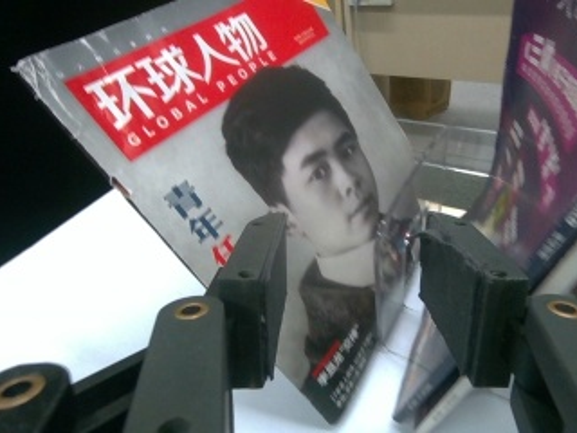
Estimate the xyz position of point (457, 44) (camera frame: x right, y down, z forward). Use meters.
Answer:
(0.612, -0.626, 1.372)

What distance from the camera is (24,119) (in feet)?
3.84

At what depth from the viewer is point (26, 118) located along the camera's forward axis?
1.17 meters

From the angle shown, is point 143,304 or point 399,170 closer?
point 399,170

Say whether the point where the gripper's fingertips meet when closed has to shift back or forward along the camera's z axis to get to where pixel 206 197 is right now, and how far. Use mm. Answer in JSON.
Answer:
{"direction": "forward", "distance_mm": 120}

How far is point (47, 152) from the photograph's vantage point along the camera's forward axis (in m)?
1.25

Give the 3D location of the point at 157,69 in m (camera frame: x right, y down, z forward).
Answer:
(-0.074, -0.084, 0.231)

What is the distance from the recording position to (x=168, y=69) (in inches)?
9.23

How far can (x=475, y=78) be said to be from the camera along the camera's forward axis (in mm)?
1411

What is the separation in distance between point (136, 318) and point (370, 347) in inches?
8.62

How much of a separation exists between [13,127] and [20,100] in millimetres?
78

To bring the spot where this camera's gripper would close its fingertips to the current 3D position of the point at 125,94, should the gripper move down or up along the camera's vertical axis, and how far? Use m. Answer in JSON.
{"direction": "up", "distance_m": 0.072}

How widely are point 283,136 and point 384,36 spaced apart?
4.698 feet

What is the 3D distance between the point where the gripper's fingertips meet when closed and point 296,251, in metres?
0.15

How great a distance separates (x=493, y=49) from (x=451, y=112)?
621mm

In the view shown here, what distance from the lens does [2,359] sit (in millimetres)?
367

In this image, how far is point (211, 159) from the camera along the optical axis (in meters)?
0.24

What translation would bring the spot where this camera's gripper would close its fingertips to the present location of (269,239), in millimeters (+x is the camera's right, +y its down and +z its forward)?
(-22, -1, -20)

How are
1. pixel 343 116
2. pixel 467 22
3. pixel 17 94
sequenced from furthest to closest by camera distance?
pixel 467 22
pixel 17 94
pixel 343 116

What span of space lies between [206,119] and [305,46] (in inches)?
4.41

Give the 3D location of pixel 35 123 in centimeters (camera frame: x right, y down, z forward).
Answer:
(-73.5, -27.1, 120.0)

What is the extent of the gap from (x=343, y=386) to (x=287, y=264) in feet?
0.32

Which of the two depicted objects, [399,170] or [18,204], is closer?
[399,170]

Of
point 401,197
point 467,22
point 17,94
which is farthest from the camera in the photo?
point 467,22

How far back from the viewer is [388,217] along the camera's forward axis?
0.787 feet

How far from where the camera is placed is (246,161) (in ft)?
0.82

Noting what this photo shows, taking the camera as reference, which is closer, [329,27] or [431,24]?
[329,27]
